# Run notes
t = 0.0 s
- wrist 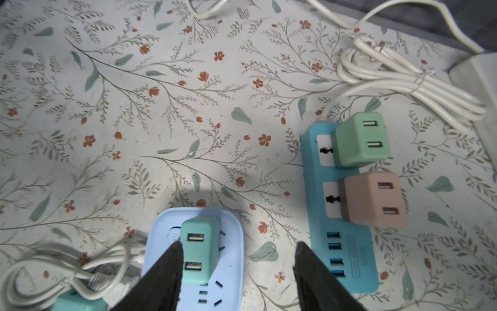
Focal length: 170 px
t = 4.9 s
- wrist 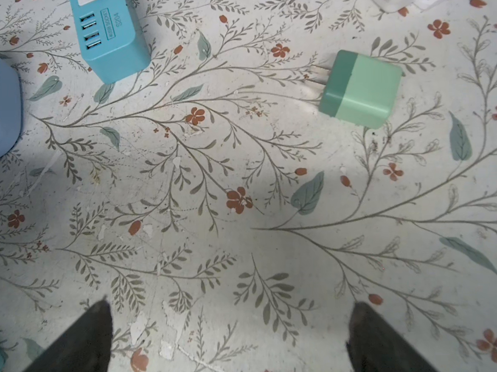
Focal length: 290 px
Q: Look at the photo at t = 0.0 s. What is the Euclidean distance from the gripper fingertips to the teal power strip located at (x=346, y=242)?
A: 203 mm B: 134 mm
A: B
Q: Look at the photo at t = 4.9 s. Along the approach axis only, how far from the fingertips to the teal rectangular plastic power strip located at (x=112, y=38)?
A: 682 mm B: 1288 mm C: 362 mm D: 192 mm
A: D
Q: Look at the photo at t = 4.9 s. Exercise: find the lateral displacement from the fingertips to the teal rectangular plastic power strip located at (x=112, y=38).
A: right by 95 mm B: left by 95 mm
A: B
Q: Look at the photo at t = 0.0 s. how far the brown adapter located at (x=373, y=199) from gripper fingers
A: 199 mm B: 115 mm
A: B
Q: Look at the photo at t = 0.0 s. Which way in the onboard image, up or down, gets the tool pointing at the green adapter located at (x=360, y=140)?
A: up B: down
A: A
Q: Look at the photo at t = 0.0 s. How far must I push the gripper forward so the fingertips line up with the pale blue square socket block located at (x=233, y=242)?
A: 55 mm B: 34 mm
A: A
